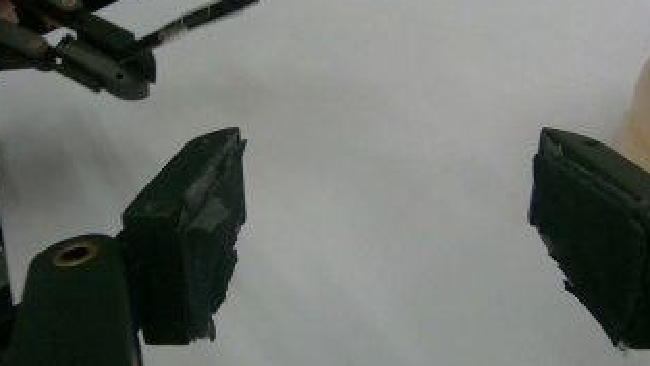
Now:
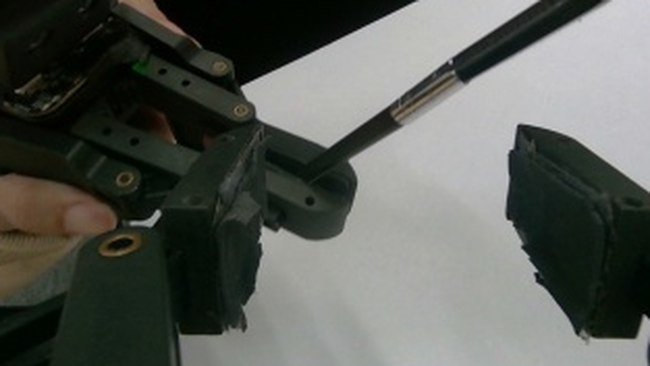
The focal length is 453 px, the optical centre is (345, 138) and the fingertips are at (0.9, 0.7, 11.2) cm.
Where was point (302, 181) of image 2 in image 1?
[114, 62]
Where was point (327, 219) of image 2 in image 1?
[134, 90]
